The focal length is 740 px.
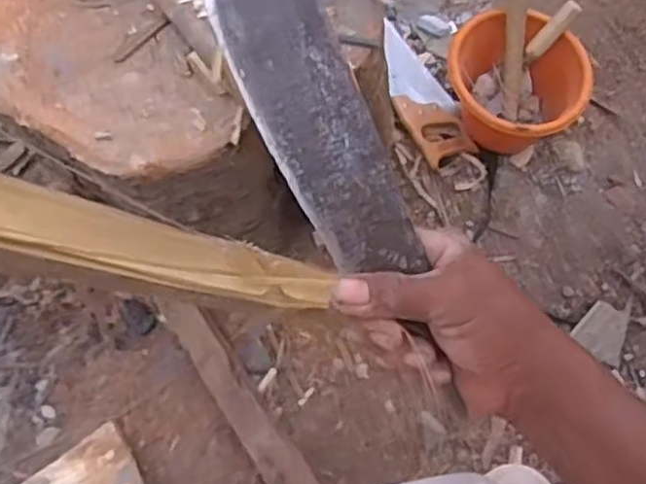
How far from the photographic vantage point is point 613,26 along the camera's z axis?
1.388 m

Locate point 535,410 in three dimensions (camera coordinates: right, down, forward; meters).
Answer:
(0.112, 0.089, 0.379)

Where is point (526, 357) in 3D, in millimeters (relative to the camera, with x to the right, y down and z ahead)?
(104, 59, 368)

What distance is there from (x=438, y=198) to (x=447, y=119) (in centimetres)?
15.1

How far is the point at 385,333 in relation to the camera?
36.8 centimetres

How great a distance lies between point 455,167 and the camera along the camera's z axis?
133.8 cm

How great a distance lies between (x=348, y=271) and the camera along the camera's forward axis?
1.235 feet

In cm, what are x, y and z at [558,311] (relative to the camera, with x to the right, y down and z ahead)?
(43.0, 12.8, 130.4)

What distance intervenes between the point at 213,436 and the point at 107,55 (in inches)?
26.08

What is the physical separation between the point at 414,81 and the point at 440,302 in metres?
1.059

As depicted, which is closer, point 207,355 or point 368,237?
point 368,237

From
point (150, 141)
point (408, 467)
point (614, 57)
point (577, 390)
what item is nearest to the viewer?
point (577, 390)

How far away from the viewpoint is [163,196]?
0.871 meters

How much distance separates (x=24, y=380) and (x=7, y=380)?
0.085ft

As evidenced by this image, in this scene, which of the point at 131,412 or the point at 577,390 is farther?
the point at 131,412

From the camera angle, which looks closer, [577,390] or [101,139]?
[577,390]

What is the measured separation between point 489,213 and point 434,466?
1.481 ft

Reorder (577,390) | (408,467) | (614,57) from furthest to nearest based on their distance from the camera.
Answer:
(614,57), (408,467), (577,390)

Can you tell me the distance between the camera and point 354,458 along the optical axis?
48.70 inches

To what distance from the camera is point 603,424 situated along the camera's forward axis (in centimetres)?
36.7

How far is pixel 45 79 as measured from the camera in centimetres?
83.9

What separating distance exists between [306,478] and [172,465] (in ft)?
0.730

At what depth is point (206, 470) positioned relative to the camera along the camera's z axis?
1.251m
